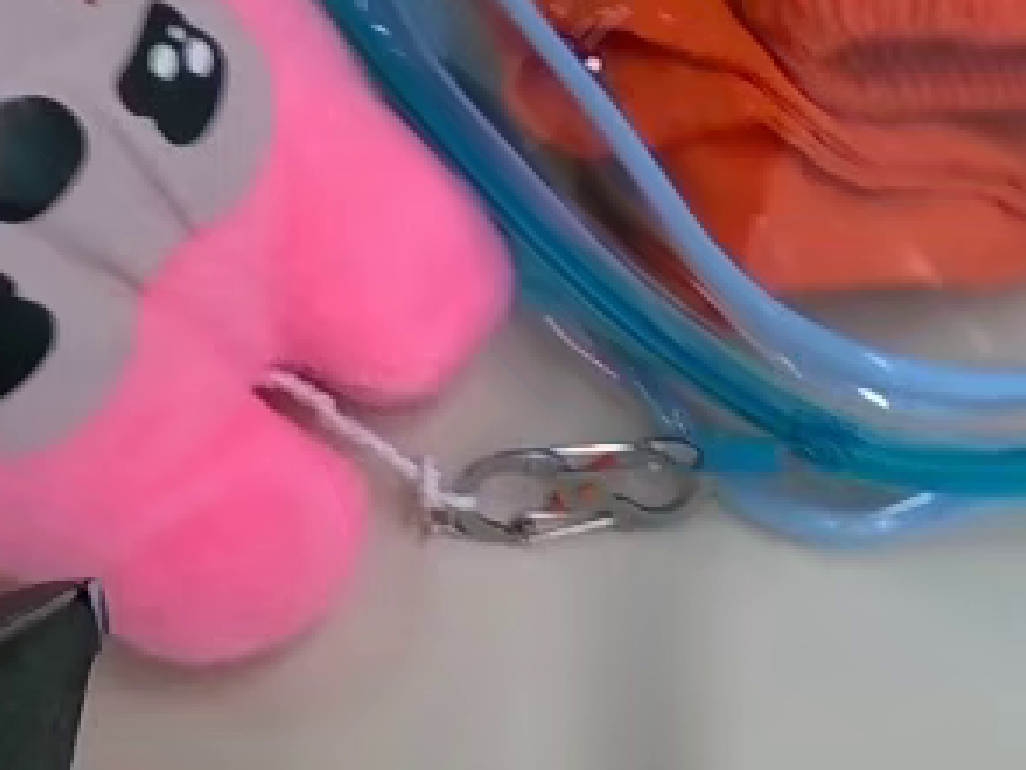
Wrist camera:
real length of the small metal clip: 36 millimeters
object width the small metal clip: 12 millimeters
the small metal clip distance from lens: 190 millimeters
